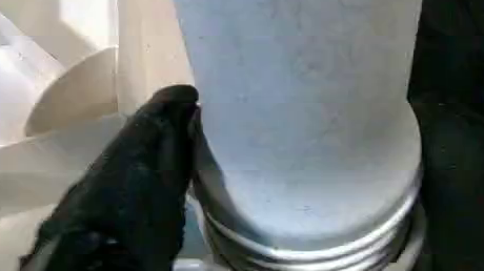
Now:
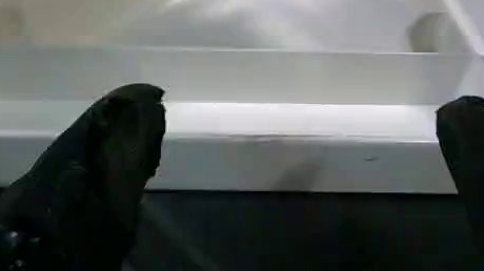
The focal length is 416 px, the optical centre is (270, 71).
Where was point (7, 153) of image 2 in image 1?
out of view
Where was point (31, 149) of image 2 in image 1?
out of view
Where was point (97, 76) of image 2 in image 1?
out of view
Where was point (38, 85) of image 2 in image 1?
out of view
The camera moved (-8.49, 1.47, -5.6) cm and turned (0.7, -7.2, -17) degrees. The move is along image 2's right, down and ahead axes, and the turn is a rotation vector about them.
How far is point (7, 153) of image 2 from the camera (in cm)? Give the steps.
Same point in image 1: out of view, so can't triangulate
Depth ≈ 14.7 cm
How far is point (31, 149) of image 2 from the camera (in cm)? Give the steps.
Same point in image 1: out of view, so can't triangulate
Depth ≈ 14.4 cm
